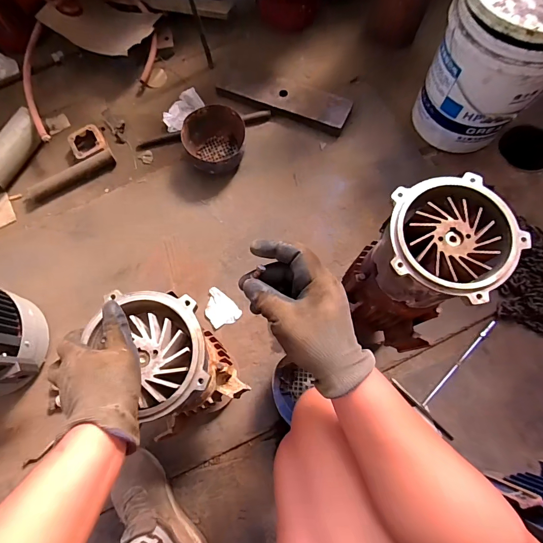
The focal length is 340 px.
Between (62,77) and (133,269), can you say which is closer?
(133,269)

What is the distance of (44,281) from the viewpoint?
889 mm

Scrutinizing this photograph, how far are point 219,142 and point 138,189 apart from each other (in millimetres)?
278

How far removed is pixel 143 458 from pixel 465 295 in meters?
0.70

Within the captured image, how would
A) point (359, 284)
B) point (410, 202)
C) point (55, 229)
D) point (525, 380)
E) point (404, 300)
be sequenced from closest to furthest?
1. point (410, 202)
2. point (404, 300)
3. point (359, 284)
4. point (525, 380)
5. point (55, 229)

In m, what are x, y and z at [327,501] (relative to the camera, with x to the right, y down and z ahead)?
(0.065, 0.269, 0.386)

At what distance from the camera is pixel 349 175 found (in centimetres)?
103.8

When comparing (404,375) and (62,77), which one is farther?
(62,77)

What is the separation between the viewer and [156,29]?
1139 mm

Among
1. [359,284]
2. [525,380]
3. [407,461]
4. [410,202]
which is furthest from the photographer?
[525,380]

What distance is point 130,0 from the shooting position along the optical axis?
3.876 ft

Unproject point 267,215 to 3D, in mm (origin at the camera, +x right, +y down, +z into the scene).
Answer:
(-14, -155, 997)

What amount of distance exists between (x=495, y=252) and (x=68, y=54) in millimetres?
1292

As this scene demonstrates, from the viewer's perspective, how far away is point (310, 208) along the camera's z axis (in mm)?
1004

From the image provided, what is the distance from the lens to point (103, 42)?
3.594 feet

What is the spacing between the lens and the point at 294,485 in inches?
16.38

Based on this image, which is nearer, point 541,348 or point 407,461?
point 407,461

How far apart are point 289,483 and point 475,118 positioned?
0.99m

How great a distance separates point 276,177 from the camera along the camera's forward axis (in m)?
1.03

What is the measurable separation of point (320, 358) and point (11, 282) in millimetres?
946

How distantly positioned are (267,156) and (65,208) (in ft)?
2.00

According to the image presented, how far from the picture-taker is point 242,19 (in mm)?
1228

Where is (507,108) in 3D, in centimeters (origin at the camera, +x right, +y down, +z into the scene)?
(57.7, -39.7, 92.1)
